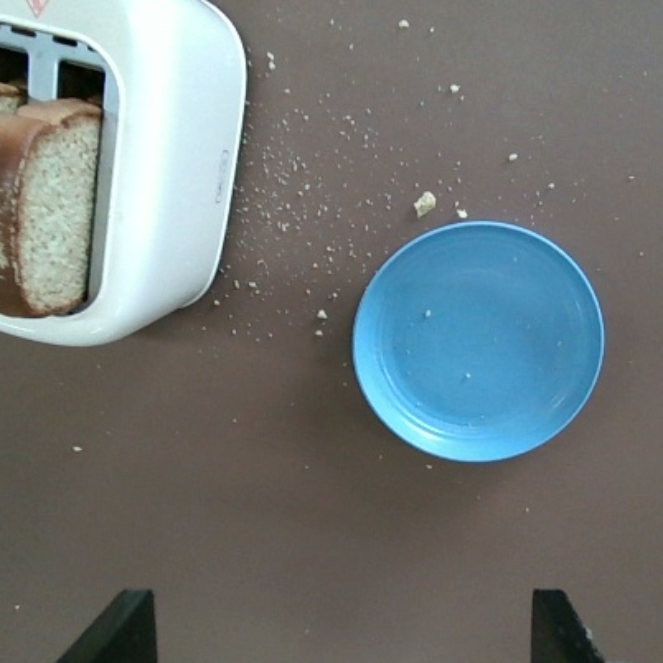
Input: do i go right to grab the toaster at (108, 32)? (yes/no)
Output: No.
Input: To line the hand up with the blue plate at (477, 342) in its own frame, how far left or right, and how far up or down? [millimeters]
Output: 84 millimeters to the right, then 46 millimeters up.
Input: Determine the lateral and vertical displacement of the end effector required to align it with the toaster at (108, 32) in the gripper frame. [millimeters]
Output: 132 millimeters to the left, then 216 millimeters up.
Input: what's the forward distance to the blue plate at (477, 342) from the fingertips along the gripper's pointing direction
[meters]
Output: 0.364 meters.
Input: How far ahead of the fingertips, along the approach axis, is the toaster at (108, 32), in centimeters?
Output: 17.9 centimeters.
